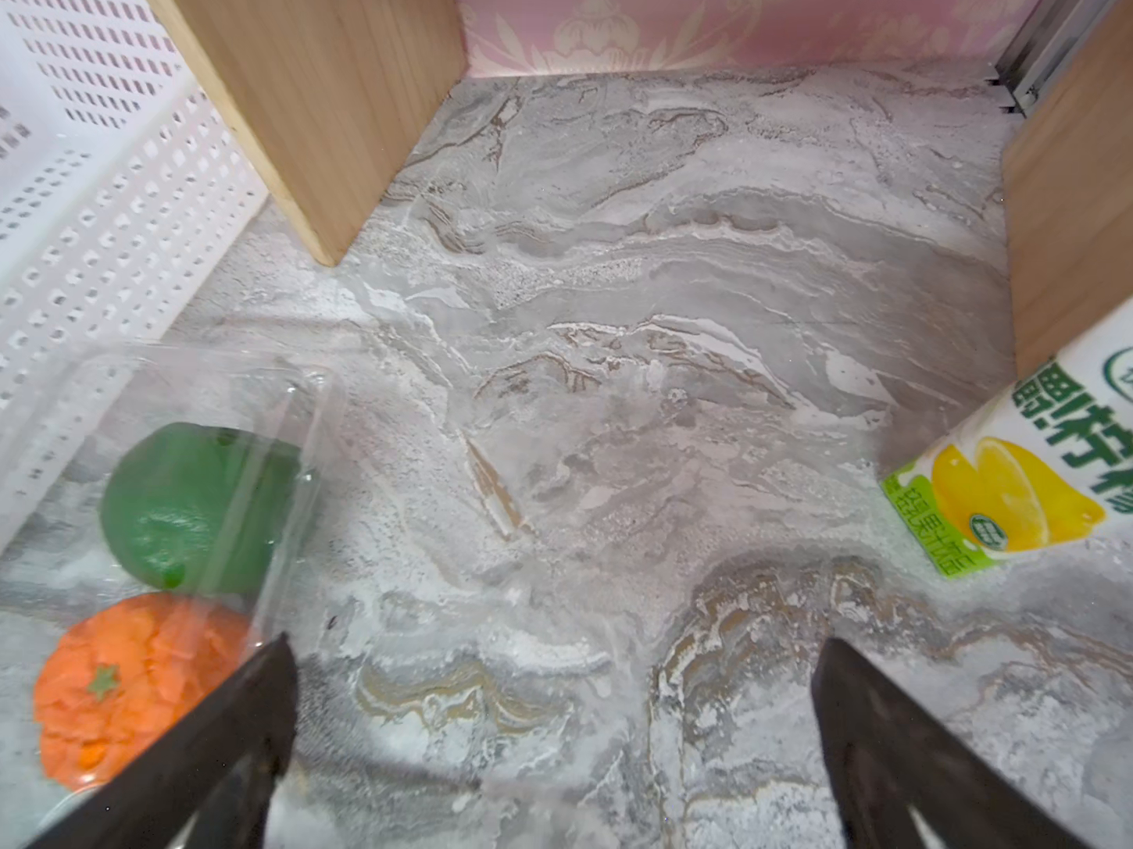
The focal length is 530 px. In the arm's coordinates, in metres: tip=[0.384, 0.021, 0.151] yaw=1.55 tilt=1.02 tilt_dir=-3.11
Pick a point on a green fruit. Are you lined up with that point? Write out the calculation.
Green fruit: pixel (174, 483)
Spot straight below the gripper: (574, 699)
Error right in the image: about -0.148 m
Error up in the image: about 0.062 m
Image right, in the arm's axes = (cos(yaw), sin(yaw)) = (cos(1.55), sin(1.55)) = (0.021, 1.000)
Image up, in the arm's axes = (-sin(yaw), cos(yaw)) = (-1.000, 0.021)
Move = error right * image right + error up * image up = -0.148 * (0.021, 1.000) + 0.062 * (-1.000, 0.021) = (-0.065, -0.147) m
Target = tip + move = (0.384, 0.021) + (-0.065, -0.147) = (0.319, -0.126) m
Distance to move = sqrt((-0.065)^2 + (-0.147)^2) = 0.161 m
Lined up (within 0.02 m)? 0.161 >= 0.02, so no
